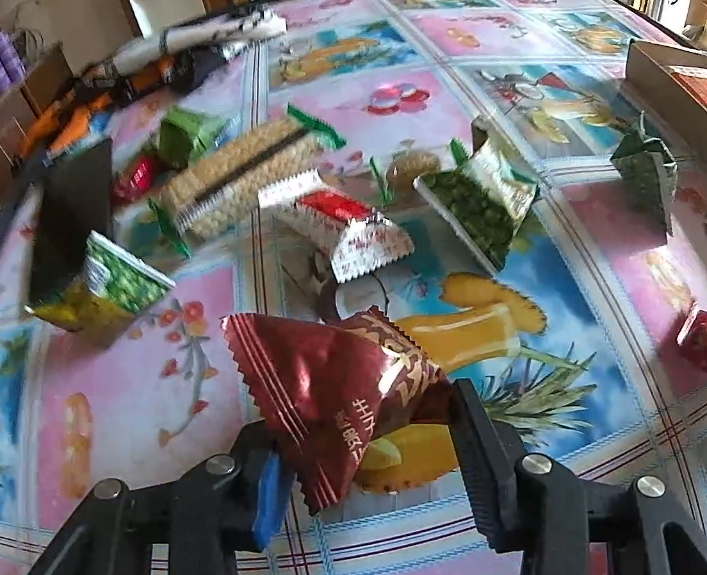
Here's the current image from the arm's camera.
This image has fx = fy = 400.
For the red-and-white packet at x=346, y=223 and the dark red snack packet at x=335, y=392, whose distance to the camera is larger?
the red-and-white packet
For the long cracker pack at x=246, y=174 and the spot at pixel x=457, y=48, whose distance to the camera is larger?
the spot at pixel x=457, y=48
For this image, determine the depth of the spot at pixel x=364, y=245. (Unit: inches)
about 6.5in
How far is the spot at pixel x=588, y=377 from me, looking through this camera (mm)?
about 134mm
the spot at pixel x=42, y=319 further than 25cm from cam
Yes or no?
no
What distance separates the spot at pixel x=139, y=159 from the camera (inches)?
about 9.1in
